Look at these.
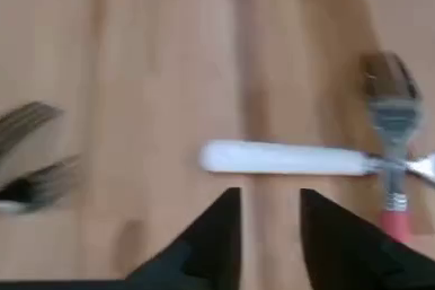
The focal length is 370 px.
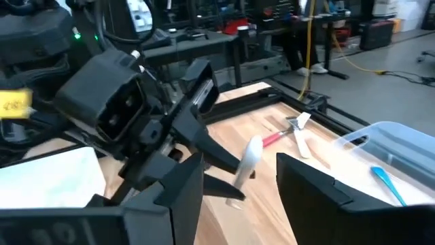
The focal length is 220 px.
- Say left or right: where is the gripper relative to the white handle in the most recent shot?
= left
